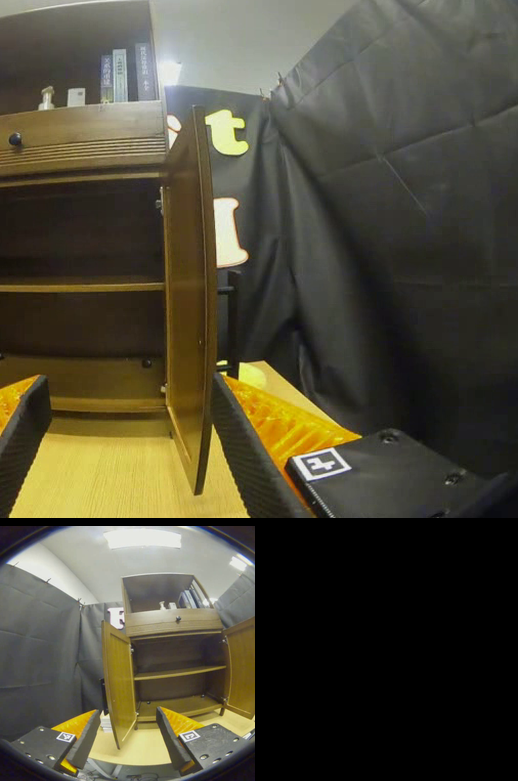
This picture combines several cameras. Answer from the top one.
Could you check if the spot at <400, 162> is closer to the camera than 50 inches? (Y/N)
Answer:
Y
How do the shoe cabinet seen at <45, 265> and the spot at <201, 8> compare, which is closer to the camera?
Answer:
The shoe cabinet seen at <45, 265>
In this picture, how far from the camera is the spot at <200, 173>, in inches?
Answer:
12.3 inches
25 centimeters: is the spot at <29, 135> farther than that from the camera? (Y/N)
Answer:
Y
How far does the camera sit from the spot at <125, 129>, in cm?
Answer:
53.0 centimeters
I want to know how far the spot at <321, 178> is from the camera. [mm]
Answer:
1221 millimeters
